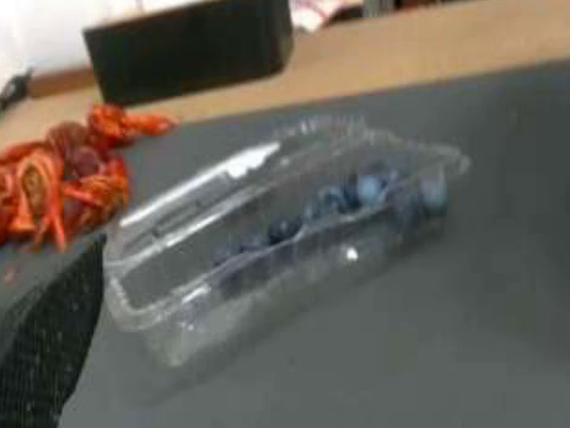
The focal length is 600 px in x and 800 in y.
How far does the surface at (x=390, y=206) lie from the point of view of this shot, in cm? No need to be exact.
Approximately 36 centimeters
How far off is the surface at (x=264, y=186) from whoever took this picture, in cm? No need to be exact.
Approximately 40 centimeters
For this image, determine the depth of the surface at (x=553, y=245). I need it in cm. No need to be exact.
Approximately 33 centimeters
